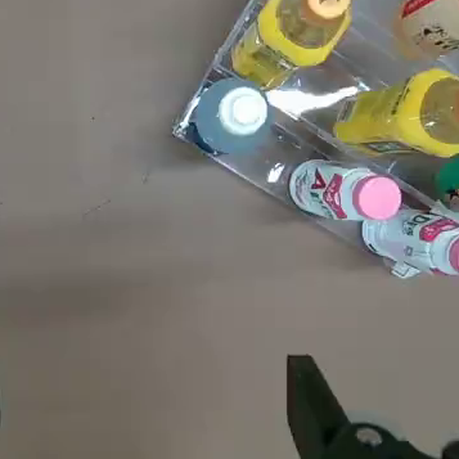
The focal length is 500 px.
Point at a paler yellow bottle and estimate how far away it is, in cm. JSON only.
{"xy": [433, 113], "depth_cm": 35.6}
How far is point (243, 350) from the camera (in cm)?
64.7
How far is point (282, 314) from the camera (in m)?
0.65
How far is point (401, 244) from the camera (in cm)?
53.3
